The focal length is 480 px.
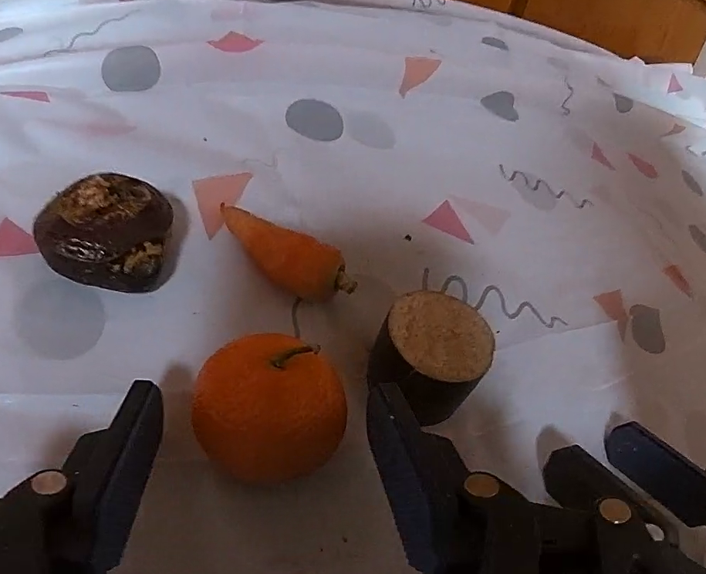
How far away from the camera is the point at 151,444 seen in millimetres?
99

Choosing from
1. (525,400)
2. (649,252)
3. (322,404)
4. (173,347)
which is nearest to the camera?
(322,404)

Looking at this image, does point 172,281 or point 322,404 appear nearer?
point 322,404

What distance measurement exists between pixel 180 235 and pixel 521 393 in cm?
13.9

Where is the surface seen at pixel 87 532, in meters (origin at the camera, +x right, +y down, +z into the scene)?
(-0.042, 0.042, 0.062)

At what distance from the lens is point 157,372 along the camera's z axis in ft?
0.427

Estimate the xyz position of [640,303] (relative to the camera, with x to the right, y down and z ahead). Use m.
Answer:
(0.157, 0.010, 0.223)

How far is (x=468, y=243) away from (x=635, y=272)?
11.6cm

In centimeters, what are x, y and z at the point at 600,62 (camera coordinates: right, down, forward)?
(29.0, -23.9, 43.7)

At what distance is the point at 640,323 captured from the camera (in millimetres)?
213

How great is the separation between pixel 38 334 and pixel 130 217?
48 millimetres

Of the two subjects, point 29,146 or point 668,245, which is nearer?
point 29,146

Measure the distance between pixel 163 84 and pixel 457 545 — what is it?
23.6 cm

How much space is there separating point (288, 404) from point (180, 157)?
133 millimetres

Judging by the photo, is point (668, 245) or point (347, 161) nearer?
point (347, 161)

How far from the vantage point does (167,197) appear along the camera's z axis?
17.5cm

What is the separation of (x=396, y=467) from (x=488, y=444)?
0.064m

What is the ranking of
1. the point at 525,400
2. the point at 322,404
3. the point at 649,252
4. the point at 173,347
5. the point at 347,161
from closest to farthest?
the point at 322,404 → the point at 173,347 → the point at 525,400 → the point at 347,161 → the point at 649,252

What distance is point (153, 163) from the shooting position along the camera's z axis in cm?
18.4

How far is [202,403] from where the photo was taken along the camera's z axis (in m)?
0.104

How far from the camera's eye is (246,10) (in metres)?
0.291

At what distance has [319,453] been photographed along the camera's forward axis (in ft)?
0.364

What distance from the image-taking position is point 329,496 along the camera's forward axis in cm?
12.3
